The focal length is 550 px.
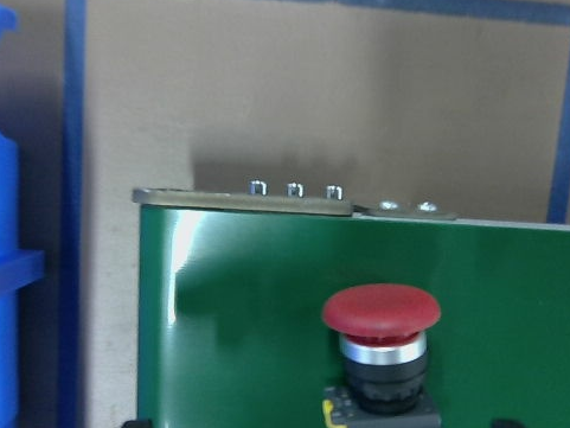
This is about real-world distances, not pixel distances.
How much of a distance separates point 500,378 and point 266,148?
0.477 ft

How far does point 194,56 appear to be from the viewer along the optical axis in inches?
10.38

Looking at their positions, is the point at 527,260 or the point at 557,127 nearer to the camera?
the point at 527,260

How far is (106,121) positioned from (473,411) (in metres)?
0.209

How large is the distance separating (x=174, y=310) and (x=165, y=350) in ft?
0.054

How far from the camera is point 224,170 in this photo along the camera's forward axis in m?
0.269

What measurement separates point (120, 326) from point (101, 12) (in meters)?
0.152

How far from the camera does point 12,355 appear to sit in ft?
0.864

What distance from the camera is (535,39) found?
26.7 centimetres

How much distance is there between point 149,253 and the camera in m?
0.205

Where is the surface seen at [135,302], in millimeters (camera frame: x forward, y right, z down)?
(275, -75, 45)

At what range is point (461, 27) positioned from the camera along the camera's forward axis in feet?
0.870

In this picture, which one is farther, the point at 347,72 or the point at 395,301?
the point at 347,72

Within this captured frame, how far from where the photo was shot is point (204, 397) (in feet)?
0.692

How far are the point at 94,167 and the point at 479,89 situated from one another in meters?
0.190

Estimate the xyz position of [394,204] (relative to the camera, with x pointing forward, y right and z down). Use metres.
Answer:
(0.270, 0.054, -0.005)

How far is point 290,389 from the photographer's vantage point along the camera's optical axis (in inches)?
8.31

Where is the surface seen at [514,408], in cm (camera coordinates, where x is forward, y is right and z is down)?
(21.5, 9.1, 7.7)

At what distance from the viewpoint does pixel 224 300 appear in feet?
0.679

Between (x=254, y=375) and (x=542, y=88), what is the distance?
19.3 centimetres

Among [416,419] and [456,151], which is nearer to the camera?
[416,419]
